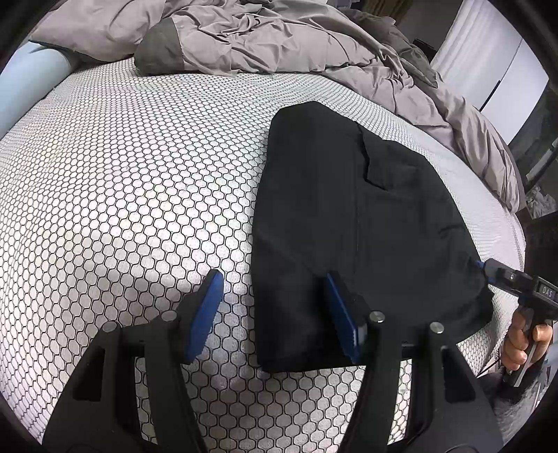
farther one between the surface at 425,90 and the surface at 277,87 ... the surface at 425,90
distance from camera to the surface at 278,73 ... 405 mm
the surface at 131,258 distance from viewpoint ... 130 mm
